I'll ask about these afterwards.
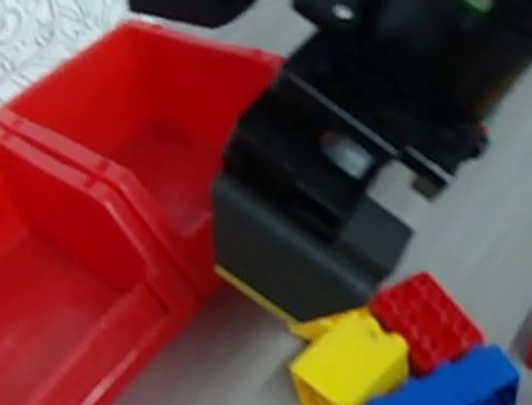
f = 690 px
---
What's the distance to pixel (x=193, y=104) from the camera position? Around 43.4 centimeters.
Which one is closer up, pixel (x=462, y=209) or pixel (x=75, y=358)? Pixel (x=75, y=358).
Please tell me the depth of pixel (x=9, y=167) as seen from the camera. Around 37.2 centimeters.
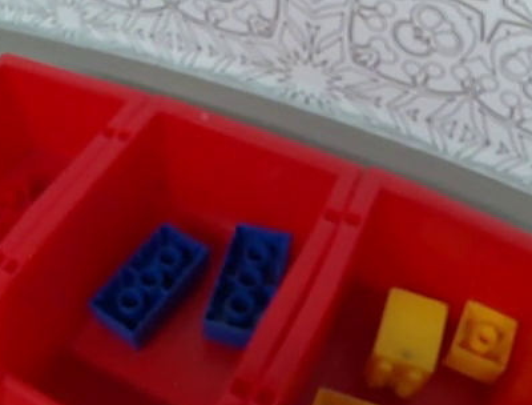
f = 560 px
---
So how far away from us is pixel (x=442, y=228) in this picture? Around 25.5 centimeters.
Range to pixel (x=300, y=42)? Around 40.8 centimeters.
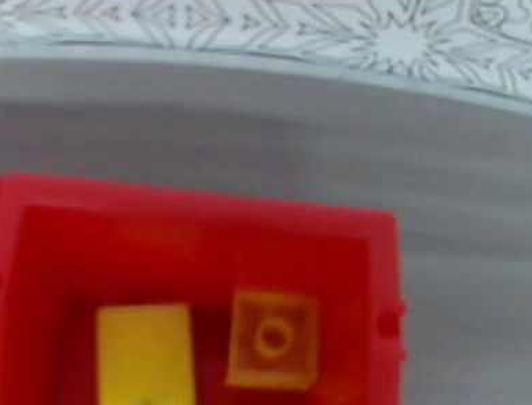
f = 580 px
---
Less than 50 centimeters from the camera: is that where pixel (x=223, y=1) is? Yep.
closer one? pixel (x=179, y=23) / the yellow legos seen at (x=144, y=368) The yellow legos seen at (x=144, y=368).
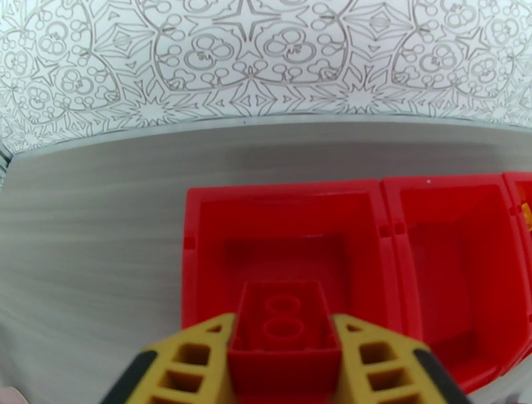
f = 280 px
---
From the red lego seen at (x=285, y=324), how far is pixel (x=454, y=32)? Around 29.8 centimeters.
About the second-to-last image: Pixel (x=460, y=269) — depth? Around 25.4 centimeters.
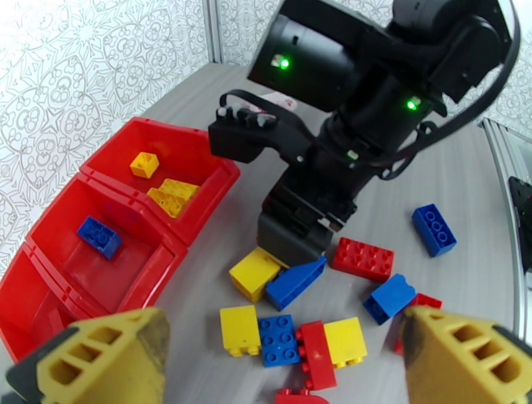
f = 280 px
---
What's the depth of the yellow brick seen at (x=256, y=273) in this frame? Around 25.6 centimeters.
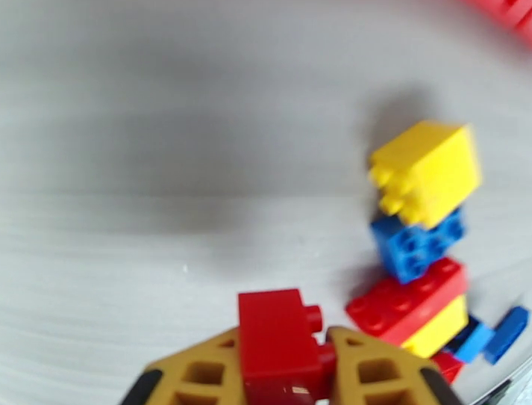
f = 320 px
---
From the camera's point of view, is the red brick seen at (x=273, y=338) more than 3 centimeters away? Yep.
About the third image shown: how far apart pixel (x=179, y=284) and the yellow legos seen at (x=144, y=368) Around 3.3 centimeters.
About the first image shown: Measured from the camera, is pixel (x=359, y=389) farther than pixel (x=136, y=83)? Nope.
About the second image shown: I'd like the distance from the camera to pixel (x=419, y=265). Around 27.7 centimeters.
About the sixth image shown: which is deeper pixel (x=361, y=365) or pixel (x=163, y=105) Pixel (x=163, y=105).
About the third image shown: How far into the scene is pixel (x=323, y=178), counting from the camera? Around 26.6 centimeters.
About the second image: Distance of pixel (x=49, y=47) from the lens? Around 46.9 centimeters.
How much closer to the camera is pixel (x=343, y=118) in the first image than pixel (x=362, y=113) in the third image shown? 9.5 centimeters.
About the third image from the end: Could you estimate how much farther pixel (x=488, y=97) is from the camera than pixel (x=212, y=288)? Around 10.5 centimeters.
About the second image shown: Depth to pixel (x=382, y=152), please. Around 38.8 centimeters.
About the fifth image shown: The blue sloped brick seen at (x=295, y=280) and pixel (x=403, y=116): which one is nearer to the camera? Pixel (x=403, y=116).
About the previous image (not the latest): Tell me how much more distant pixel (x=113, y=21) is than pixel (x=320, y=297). Around 9.0 centimeters.
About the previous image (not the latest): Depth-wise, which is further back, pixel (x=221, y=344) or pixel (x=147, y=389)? Pixel (x=221, y=344).
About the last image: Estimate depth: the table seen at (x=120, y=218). Around 12.0 centimeters.
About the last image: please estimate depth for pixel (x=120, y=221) Around 12.0 centimeters.
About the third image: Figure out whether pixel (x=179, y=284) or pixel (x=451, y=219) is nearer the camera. Pixel (x=179, y=284).
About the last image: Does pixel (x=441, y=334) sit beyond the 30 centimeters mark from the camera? Nope.
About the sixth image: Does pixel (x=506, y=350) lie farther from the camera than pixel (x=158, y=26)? Yep.
